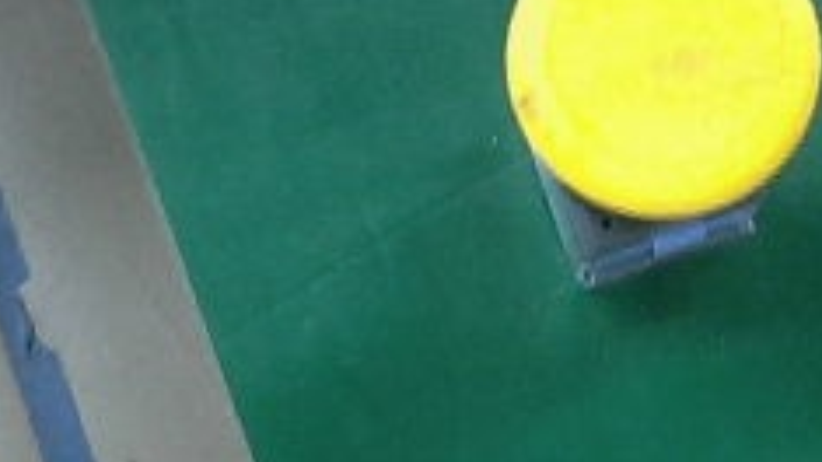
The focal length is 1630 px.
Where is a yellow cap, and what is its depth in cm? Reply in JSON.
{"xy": [666, 26], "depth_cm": 21.8}
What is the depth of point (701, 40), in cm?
21.8
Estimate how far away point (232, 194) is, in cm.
27.0
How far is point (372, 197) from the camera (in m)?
0.270
